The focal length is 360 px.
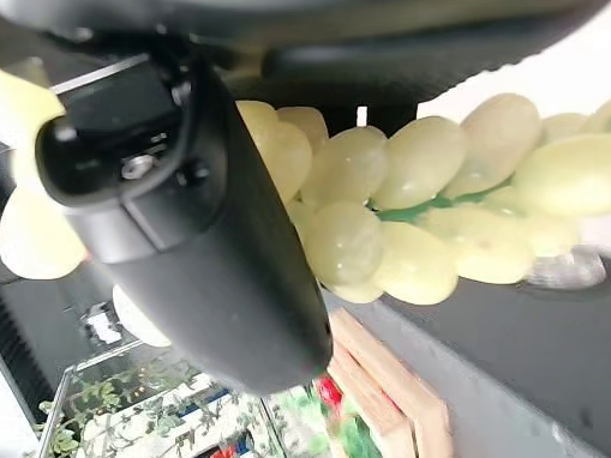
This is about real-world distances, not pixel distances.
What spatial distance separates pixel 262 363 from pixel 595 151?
9.3cm

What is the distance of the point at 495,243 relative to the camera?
4.20 inches

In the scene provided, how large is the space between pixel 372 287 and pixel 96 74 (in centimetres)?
7.8

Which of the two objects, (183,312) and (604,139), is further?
(604,139)

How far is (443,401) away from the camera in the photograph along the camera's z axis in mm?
626

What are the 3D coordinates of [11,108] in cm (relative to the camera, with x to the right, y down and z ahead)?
(-5.6, -2.3, 6.4)

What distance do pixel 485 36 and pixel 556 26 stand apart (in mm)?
11

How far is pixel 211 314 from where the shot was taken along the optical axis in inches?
2.63

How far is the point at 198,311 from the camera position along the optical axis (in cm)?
6.5

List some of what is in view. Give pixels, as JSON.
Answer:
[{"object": "grapes", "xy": [419, 200]}]

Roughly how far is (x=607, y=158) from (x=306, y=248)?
0.240 ft

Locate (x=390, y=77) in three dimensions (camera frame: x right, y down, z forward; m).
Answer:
(0.016, -0.029, 0.069)

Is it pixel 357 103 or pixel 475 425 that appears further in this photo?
pixel 475 425

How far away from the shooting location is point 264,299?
0.232ft

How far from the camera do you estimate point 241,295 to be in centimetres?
6.7

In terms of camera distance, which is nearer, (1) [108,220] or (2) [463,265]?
(1) [108,220]

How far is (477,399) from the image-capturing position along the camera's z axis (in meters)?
0.53

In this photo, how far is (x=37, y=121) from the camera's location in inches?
2.47
